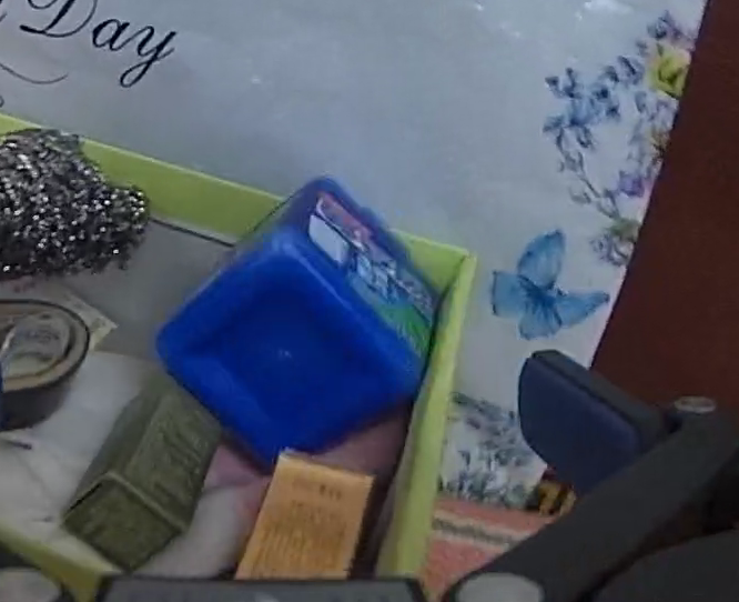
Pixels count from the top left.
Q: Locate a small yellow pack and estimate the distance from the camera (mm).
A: (305, 518), 189 millimeters
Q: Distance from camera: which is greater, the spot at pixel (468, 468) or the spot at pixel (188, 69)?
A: The spot at pixel (468, 468).
